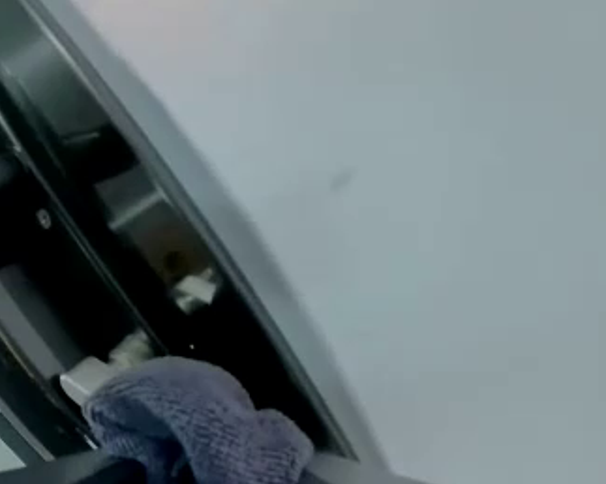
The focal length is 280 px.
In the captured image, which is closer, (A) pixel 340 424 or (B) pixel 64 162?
(B) pixel 64 162

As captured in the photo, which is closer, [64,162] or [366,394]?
[64,162]

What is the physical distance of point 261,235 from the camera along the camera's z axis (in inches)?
3.50

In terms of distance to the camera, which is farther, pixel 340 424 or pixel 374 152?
pixel 340 424

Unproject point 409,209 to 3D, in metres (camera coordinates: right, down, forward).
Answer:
(0.029, -0.009, 0.082)

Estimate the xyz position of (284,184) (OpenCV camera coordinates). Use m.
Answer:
(-0.005, -0.017, 0.085)

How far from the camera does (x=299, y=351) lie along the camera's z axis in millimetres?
95

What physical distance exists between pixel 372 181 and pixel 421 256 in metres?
0.03

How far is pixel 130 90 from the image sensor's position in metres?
0.08

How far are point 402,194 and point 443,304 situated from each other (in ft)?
0.12

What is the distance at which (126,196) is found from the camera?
0.08 metres

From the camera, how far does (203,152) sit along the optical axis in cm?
8.3

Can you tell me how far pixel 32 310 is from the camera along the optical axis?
74 mm

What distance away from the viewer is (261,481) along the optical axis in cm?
6.3

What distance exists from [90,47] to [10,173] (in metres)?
0.06

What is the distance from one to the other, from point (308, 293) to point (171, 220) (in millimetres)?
49

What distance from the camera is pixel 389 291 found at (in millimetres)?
89

